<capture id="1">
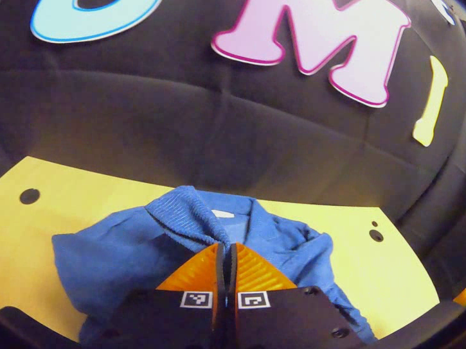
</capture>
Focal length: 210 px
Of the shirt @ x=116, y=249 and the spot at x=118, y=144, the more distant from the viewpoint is the spot at x=118, y=144.
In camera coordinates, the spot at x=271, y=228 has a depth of three hundred eighty-six millimetres.
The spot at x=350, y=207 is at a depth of five hundred forty-eight millimetres.
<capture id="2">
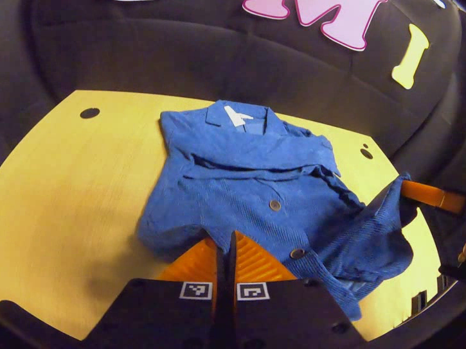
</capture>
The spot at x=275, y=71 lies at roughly four hundred ninety-seven millimetres from the camera.
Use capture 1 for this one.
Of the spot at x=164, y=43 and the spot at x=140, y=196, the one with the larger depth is the spot at x=140, y=196.
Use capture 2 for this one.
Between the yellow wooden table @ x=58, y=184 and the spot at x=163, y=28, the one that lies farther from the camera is the spot at x=163, y=28.
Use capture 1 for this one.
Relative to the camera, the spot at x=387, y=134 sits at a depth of three hundred ninety-five millimetres.
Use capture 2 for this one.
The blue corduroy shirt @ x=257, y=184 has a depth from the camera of three hundred fifty-one millimetres.
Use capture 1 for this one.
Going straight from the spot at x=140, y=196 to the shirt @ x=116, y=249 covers one hundred seventy-one millimetres.
